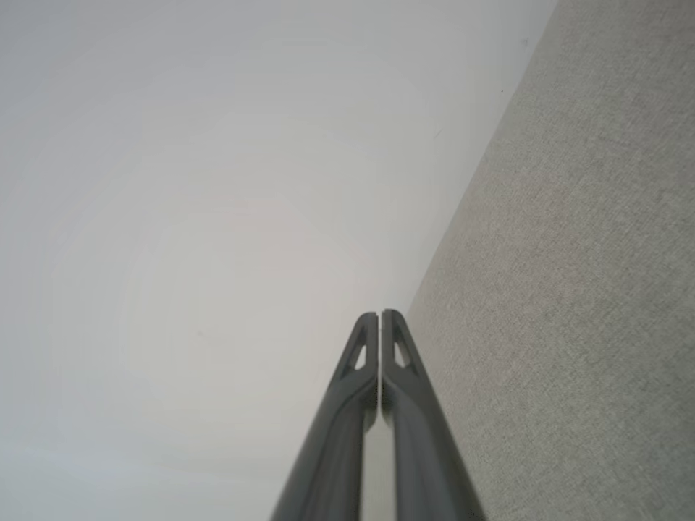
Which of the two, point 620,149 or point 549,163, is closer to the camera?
point 620,149

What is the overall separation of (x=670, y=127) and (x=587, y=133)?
0.191ft

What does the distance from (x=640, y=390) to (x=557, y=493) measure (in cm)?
7.3

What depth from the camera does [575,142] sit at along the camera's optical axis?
22.0 centimetres

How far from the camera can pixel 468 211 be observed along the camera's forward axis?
1.209ft

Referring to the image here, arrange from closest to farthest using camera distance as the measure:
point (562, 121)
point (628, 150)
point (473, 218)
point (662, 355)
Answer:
1. point (662, 355)
2. point (628, 150)
3. point (562, 121)
4. point (473, 218)

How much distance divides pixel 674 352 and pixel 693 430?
1.15 inches

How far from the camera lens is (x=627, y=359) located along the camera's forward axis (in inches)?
5.98

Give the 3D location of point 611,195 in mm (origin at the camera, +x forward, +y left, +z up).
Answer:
(179, -141, 35)

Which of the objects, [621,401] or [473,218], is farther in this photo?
[473,218]

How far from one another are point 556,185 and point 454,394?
18.2 cm

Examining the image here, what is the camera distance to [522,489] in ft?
0.644

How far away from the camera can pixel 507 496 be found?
20.6 centimetres

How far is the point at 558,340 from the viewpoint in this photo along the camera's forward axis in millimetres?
194

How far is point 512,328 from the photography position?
23.8 centimetres

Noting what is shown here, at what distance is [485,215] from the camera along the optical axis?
0.325 m

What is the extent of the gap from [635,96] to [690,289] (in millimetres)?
112

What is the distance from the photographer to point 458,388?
11.36 inches

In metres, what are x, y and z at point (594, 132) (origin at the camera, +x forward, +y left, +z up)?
(0.204, -0.150, 0.079)

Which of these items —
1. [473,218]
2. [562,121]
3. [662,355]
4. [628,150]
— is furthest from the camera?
[473,218]

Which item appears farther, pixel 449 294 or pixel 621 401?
pixel 449 294

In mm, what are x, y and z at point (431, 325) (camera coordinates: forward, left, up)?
(386, -92, -71)
